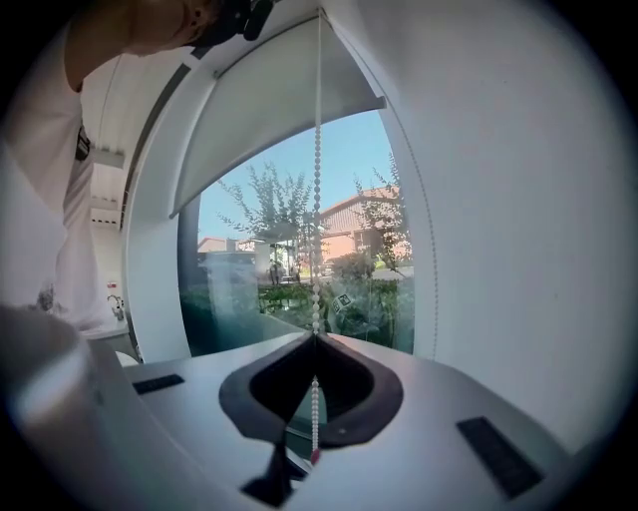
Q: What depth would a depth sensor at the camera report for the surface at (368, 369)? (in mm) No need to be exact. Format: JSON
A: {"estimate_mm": 60}
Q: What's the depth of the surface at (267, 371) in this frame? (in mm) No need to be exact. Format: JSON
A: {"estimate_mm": 62}
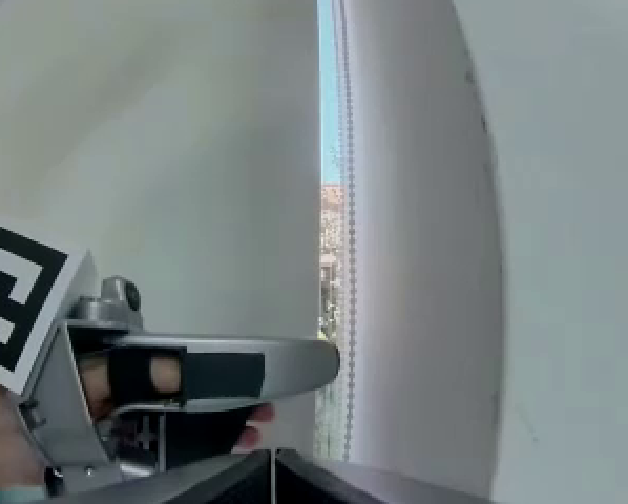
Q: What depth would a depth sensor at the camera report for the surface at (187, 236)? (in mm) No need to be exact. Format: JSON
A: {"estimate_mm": 262}
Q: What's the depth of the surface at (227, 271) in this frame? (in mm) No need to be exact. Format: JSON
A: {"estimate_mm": 253}
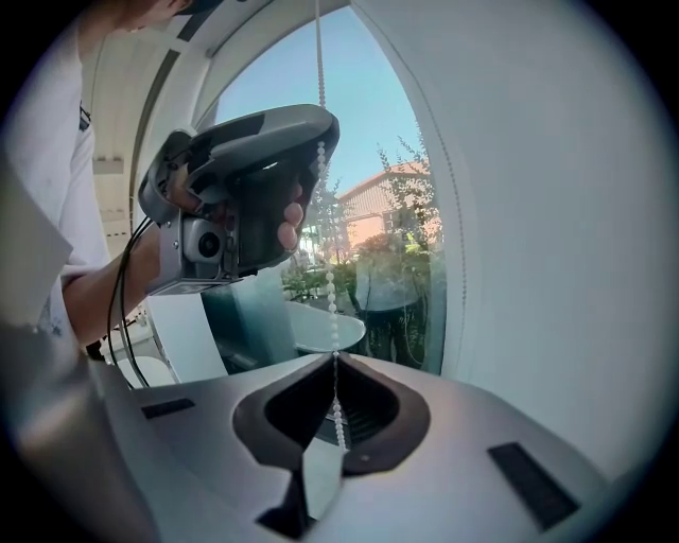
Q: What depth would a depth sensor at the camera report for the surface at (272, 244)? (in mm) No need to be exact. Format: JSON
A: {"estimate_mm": 128}
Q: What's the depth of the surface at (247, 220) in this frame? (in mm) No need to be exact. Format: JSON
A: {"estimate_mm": 125}
